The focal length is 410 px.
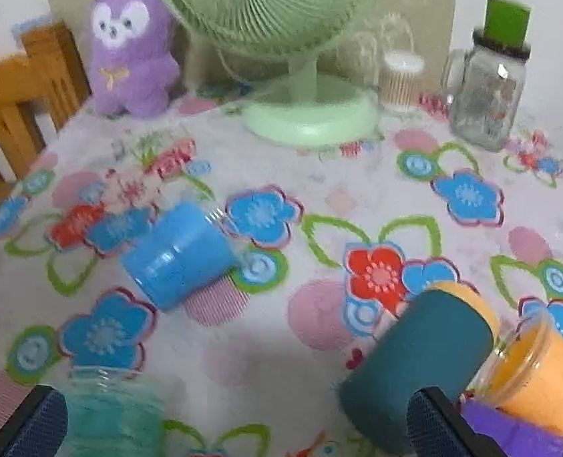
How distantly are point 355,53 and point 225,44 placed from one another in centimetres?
24.5

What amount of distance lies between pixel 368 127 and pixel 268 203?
0.180 meters

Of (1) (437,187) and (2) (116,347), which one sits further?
(1) (437,187)

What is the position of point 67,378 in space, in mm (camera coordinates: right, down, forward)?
(-163, 113, 269)

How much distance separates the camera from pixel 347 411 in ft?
0.777

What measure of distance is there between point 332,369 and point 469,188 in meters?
0.263

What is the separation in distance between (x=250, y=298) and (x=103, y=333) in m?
0.123

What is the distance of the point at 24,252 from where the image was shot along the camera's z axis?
1.194ft

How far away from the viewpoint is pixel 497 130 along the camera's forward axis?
44.0 centimetres

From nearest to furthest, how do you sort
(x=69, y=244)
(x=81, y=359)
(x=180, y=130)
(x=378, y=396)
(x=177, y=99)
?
(x=378, y=396)
(x=81, y=359)
(x=69, y=244)
(x=180, y=130)
(x=177, y=99)

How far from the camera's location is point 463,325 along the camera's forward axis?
236mm

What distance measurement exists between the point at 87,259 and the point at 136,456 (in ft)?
0.735

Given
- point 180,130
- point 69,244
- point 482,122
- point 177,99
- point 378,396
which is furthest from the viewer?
point 177,99

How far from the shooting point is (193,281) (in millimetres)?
297

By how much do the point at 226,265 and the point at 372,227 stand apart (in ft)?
0.476

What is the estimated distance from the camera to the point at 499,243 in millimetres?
361

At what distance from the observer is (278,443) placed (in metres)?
0.239

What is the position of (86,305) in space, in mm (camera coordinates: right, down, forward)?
(-166, 64, 318)

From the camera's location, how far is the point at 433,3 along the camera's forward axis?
1.565 feet

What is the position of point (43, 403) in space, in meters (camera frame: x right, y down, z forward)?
(-0.061, 0.044, 0.086)

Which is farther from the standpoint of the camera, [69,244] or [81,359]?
[69,244]

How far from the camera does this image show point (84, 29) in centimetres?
54.1
